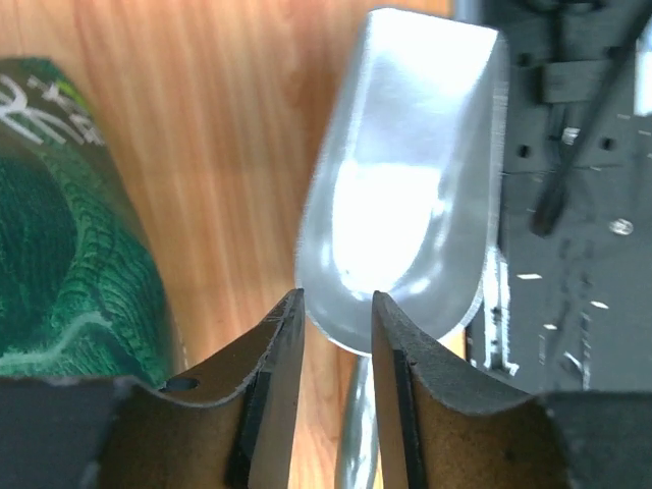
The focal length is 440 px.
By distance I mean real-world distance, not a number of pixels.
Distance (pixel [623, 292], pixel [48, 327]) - 0.253 m
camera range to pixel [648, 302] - 0.224 m
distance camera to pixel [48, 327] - 0.127 m
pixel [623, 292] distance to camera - 0.223 m
